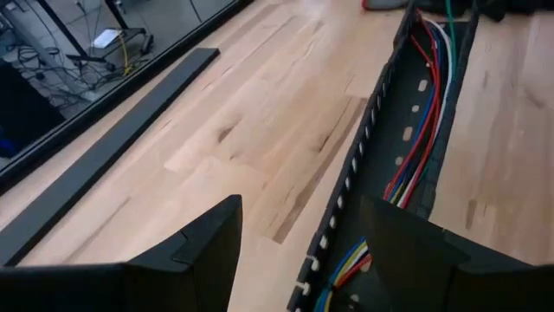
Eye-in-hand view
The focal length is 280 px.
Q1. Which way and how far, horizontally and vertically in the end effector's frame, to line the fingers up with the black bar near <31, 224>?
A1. left by 25.6 cm and down by 10.0 cm

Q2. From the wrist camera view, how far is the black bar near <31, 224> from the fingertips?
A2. about 30.8 cm

